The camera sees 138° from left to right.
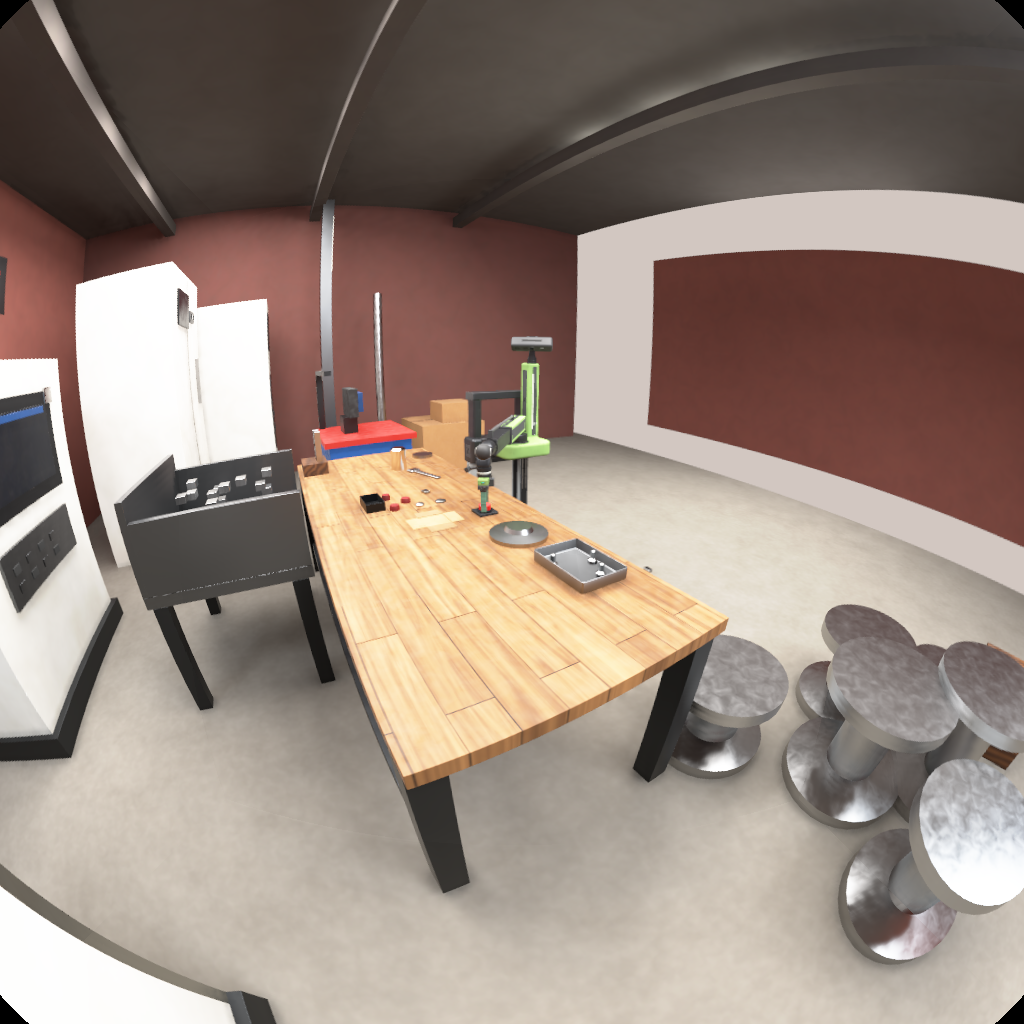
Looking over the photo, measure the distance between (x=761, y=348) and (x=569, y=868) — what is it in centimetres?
884.1

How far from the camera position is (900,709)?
0.929m

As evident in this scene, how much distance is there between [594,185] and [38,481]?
646.6 cm

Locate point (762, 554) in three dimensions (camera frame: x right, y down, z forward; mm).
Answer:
(2245, 381, 3338)

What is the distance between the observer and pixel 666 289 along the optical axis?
8.654 m

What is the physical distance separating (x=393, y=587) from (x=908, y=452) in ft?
26.104

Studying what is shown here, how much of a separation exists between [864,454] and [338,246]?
30.298ft

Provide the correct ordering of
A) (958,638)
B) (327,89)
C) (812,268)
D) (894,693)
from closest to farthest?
(894,693), (958,638), (327,89), (812,268)

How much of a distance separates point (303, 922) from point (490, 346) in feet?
24.031

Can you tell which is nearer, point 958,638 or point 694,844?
point 694,844

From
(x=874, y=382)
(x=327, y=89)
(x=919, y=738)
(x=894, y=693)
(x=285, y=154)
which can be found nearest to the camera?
(x=919, y=738)

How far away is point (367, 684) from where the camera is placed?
2.945ft

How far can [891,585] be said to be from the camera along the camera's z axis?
2655 millimetres

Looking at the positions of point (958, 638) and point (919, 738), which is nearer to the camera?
point (919, 738)

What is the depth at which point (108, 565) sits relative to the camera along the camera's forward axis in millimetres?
2803

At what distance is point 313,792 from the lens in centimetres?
130.8

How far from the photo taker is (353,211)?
491.5 centimetres

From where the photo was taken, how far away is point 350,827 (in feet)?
3.897

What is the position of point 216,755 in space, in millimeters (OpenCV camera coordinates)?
(-1329, 1095, 1361)

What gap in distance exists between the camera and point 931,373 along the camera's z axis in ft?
13.698

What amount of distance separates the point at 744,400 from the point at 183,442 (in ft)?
30.209

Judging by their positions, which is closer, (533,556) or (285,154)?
(533,556)

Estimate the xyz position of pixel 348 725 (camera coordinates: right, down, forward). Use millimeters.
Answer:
(-750, 980, 1680)
